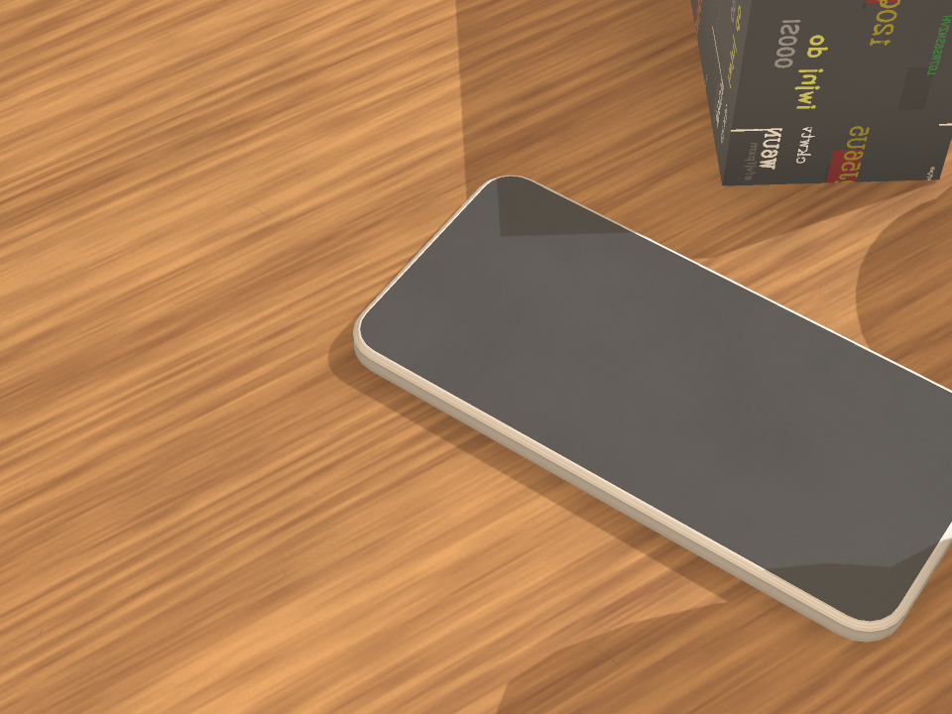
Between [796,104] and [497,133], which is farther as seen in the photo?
[497,133]

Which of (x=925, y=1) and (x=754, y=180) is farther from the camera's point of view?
(x=754, y=180)

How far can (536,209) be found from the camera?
518 mm

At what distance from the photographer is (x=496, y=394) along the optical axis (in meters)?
0.479

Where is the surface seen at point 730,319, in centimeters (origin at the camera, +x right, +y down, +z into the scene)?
(6.7, -1.0, 49.4)

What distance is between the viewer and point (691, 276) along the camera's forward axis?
50.3 centimetres

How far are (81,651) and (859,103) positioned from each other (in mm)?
251

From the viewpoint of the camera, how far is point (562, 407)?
476 millimetres

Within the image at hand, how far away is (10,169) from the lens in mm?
537

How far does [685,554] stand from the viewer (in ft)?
1.507

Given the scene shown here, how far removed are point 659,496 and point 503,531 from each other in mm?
40

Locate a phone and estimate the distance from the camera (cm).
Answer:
(677, 401), 47.8 cm

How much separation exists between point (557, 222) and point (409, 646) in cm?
13.3

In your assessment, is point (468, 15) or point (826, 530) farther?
point (468, 15)

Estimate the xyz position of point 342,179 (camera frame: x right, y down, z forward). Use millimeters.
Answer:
(-38, -51, 535)

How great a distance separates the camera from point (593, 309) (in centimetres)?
49.6

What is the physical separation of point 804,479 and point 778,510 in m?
0.012

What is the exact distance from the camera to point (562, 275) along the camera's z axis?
503mm
